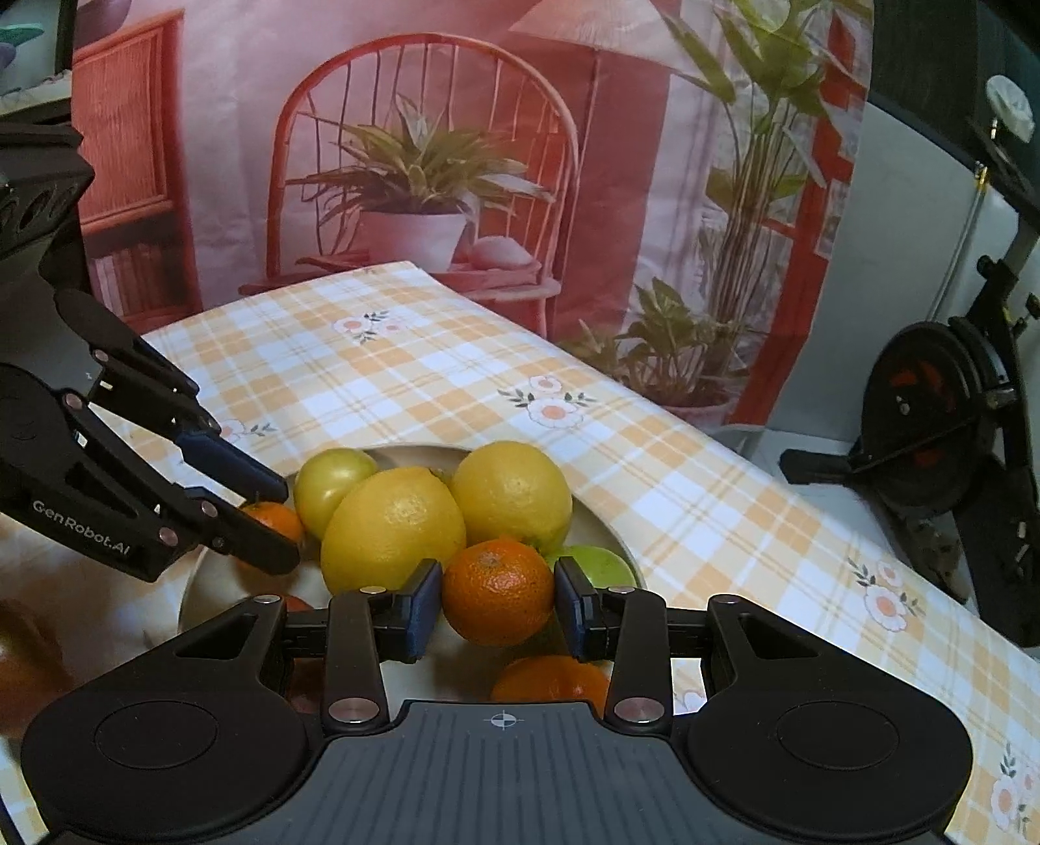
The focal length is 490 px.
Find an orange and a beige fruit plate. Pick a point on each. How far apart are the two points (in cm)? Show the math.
Orange: pixel (496, 594), depth ≈ 13.0 cm
Beige fruit plate: pixel (456, 670), depth ≈ 18.3 cm
Gap across the image ≈ 5.2 cm
Depth gap = 18.3 - 13.0 = 5.3 cm
Straight-line distance = √(gap across the image² + depth gap²) = √(5.2² + 5.3²) = 7.4 cm
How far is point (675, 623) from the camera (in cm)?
8.6
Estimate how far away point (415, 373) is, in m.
0.368
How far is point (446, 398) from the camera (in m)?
0.344
